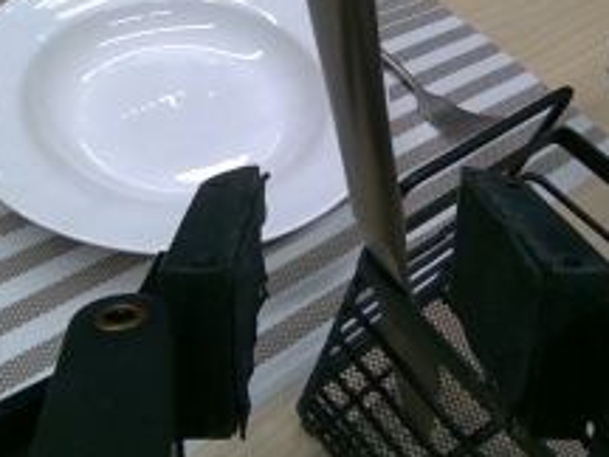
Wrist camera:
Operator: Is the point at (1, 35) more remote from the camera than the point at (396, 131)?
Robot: No
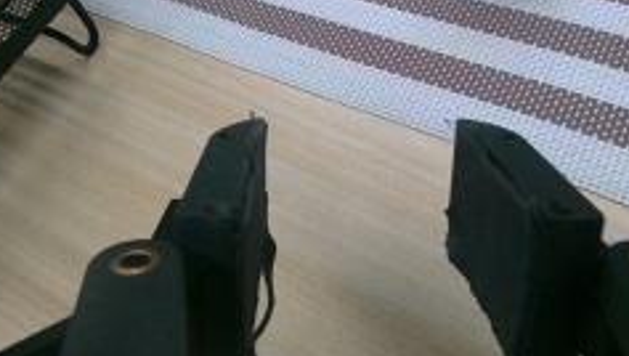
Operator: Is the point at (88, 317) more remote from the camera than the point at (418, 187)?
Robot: No
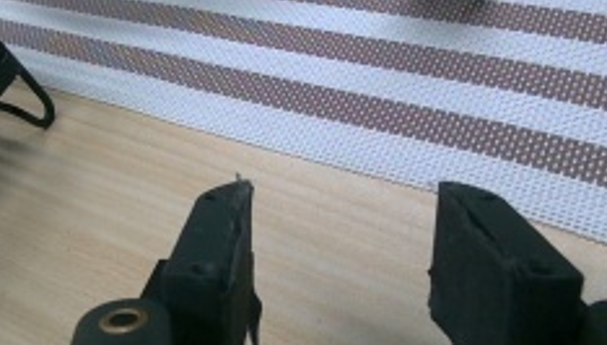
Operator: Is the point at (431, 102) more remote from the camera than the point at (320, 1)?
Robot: No
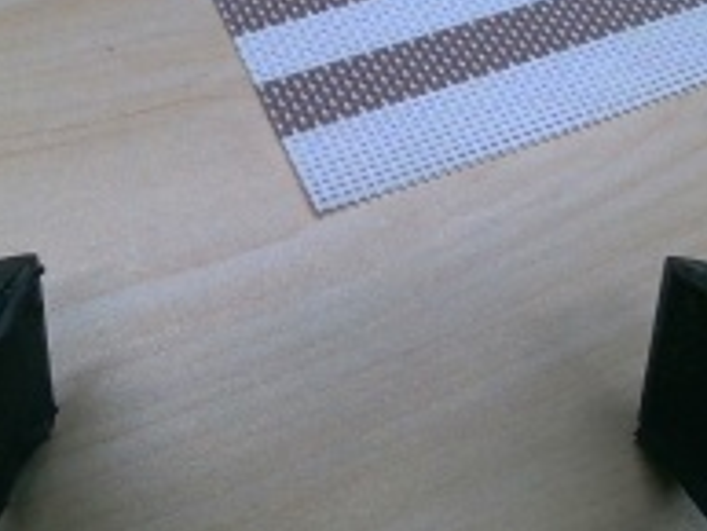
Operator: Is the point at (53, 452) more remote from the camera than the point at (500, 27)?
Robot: No
